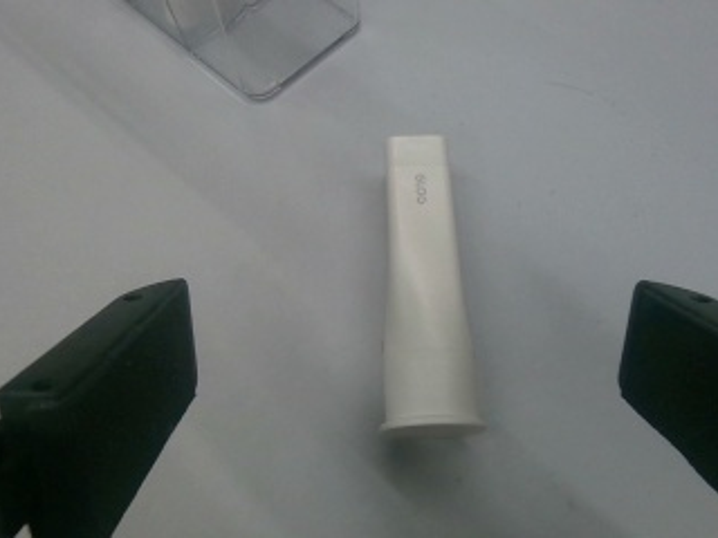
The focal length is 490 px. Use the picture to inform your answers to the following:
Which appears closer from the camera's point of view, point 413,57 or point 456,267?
point 456,267

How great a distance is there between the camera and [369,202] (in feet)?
0.546

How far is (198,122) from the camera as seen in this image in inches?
7.19

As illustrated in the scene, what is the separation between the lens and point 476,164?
0.171m

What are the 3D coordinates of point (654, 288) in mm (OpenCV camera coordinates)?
(50, 3, 83)

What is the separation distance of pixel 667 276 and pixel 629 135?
0.055 m

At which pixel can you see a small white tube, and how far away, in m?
(425, 292), 0.129 m

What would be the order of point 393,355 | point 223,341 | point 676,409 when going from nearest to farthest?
point 676,409
point 393,355
point 223,341

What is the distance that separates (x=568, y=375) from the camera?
142 millimetres

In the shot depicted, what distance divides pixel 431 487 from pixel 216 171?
0.409 feet

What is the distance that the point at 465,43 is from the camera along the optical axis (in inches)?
7.64

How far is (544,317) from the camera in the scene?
0.488 feet

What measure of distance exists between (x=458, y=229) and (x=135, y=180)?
11.5 cm

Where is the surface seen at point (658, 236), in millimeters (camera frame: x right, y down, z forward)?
(97, -11, 158)

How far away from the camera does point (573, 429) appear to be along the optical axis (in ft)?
0.445

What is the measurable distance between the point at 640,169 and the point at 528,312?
0.226ft

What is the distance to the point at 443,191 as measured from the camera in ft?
0.469

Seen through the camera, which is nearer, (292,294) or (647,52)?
(292,294)
